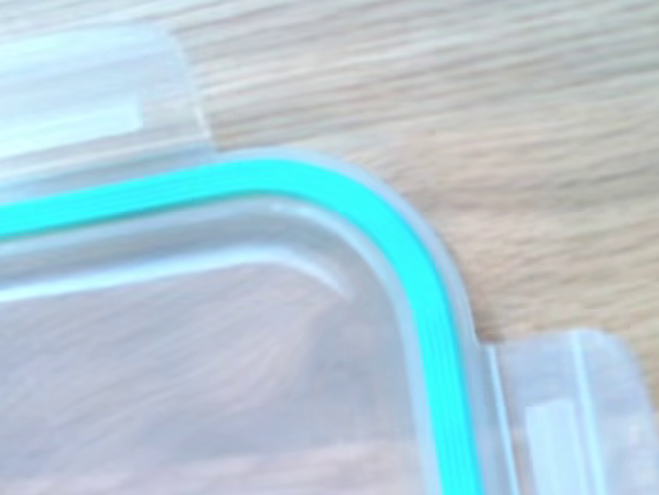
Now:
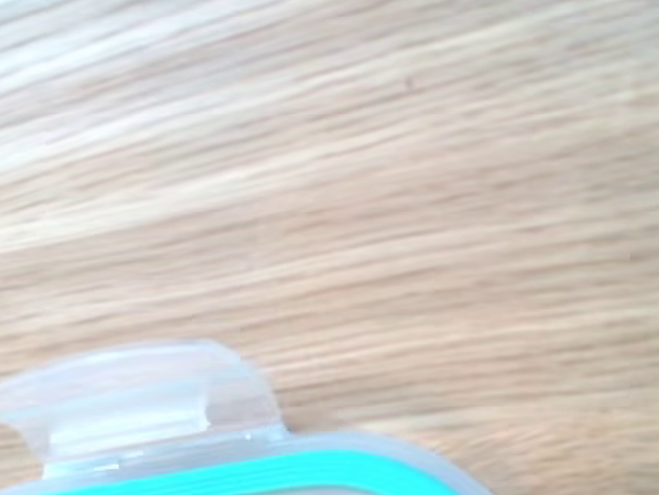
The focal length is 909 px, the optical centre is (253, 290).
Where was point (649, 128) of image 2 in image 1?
out of view
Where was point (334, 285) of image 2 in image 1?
[189, 24]
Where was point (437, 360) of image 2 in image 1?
[283, 91]
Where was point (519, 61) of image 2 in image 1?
out of view
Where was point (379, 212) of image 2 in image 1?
out of view
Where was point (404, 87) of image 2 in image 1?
out of view
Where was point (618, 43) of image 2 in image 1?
out of view
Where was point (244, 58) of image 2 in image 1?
out of view
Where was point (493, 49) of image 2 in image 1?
out of view
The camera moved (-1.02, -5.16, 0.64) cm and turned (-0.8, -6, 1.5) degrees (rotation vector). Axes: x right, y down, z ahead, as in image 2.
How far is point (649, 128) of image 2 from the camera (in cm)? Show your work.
Match in image 1: out of view, so can't triangulate
Estimated depth ≈ 15.0 cm
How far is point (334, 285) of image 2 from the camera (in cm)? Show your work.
Match in image 1: (189, 24)
Lens distortion: small
With the camera's turn undone = (189, 24) rotated by (0.8, 6, -1.5) degrees = (277, 11)
Disparity in y = 11 − 285 = -274 px
Pixels from centre = 11 − 290 = -279 px
Depth = (focal length × move down − pixels from centre × move ahead) ÷ disparity = (909 × (-5.16) − (-279) × 0.64) ÷ (-274) = (-4690.44 − (-178.56)) ÷ (-274) = -4511.88 ÷ (-274) = 16.5 cm
